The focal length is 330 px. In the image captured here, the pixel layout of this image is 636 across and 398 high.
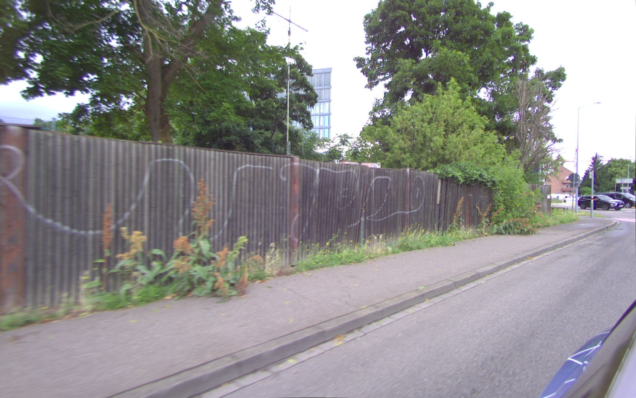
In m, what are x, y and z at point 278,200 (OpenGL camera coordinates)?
(-0.65, -0.09, -6.08)

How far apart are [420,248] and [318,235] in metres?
3.07

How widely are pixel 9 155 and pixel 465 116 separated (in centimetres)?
1644

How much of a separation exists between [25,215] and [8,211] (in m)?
0.15

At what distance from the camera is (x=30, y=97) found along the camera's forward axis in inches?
454

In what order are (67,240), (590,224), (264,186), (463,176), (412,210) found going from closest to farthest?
(67,240), (264,186), (412,210), (463,176), (590,224)

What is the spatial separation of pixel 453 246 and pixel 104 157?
7975 mm

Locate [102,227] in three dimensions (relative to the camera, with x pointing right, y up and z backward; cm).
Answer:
(-266, -39, -414)

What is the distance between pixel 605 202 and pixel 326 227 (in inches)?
1721

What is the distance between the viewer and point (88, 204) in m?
4.13

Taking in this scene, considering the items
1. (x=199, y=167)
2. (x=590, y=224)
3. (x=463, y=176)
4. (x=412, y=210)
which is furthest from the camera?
(x=590, y=224)

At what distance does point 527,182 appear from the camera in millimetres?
16084

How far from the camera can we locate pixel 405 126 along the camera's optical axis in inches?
620

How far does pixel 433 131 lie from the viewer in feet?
48.3

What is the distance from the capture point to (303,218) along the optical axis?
6444mm

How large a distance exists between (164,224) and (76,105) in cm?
1078

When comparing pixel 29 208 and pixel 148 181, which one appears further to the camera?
pixel 148 181

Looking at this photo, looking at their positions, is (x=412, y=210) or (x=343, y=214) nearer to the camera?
(x=343, y=214)

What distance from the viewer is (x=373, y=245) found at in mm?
7846

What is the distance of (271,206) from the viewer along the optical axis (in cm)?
589

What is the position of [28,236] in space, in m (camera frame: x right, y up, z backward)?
(-3.26, -0.46, -3.76)

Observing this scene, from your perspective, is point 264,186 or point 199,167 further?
point 264,186

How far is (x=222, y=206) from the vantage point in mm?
5320
